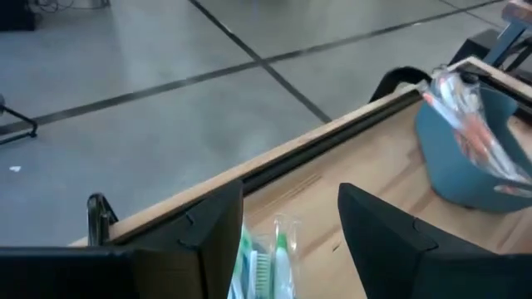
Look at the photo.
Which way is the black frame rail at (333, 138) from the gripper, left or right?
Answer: Right.
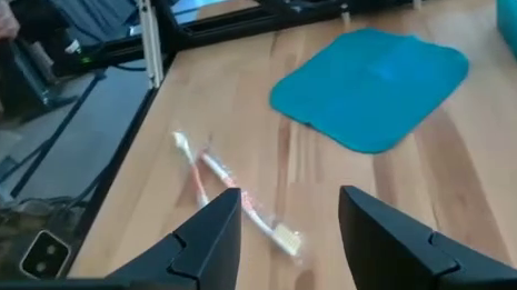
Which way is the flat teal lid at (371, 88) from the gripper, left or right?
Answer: Right.
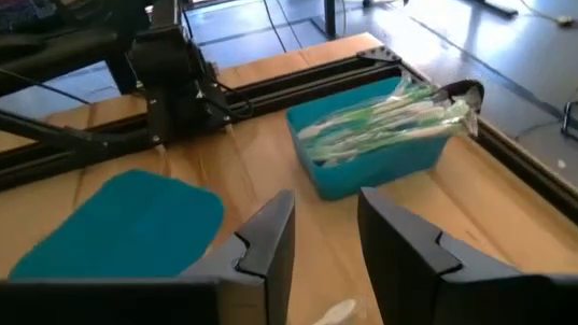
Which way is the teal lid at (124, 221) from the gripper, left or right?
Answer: Left.
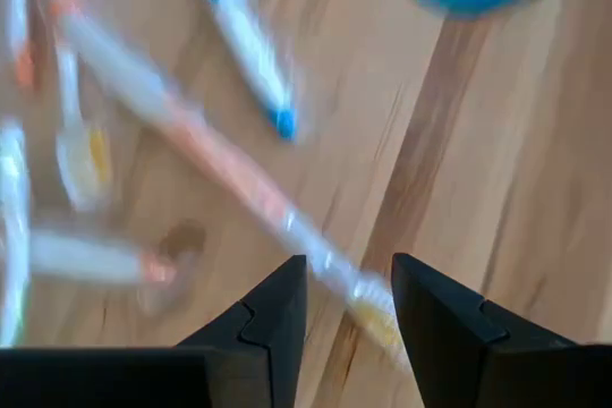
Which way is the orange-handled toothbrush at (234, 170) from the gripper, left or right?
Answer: Left.
